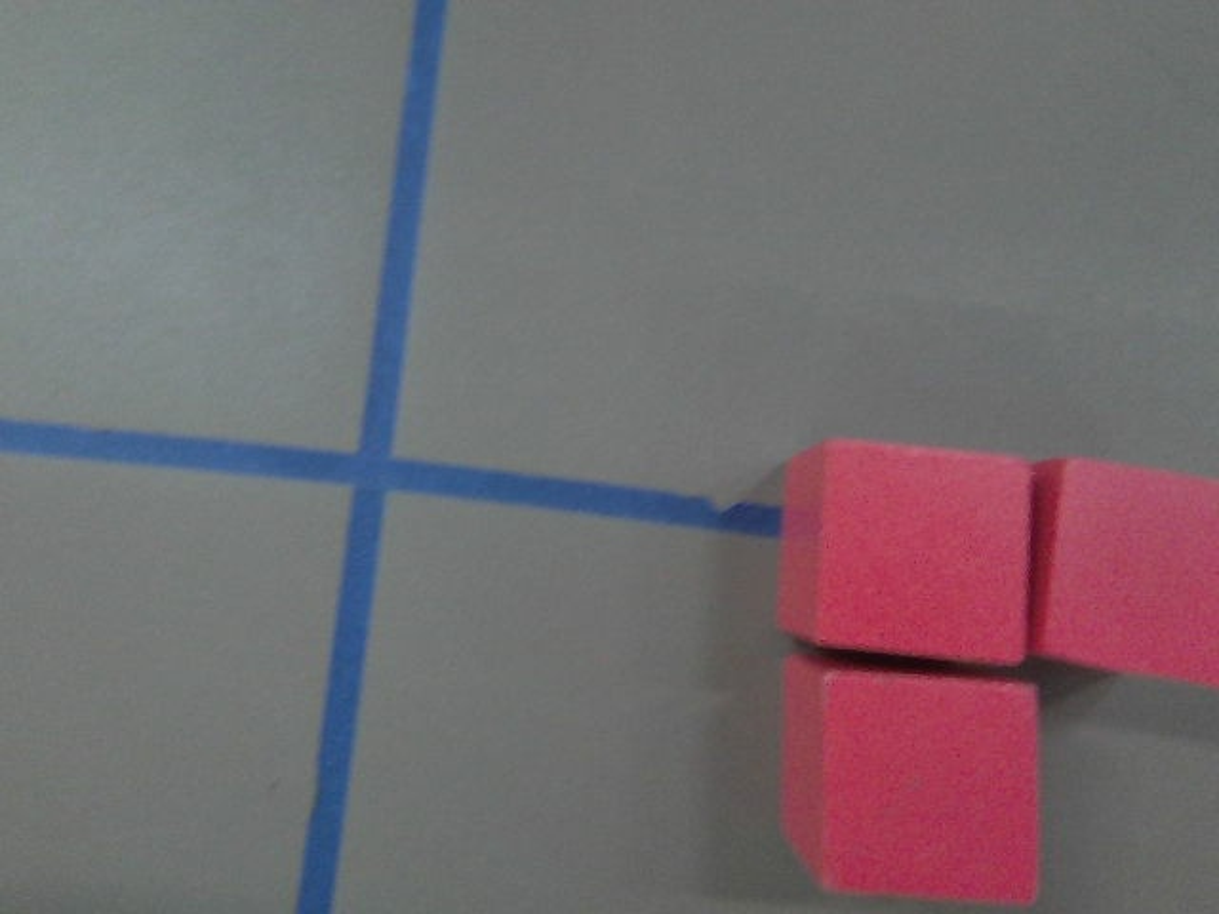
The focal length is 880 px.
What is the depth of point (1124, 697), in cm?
25.6
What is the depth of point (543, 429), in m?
0.27
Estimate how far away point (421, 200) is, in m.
0.28
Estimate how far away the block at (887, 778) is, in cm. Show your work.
Physical size ≈ 6.3 cm
Edges: (783, 772), (1036, 787)
Apparent size = sqrt((1036 - 783)^2 + (787 - 772)^2) = 253 px
Depth = focal length * physical size / apparent size = 880 * 6.3 / 253 = 21.9 cm
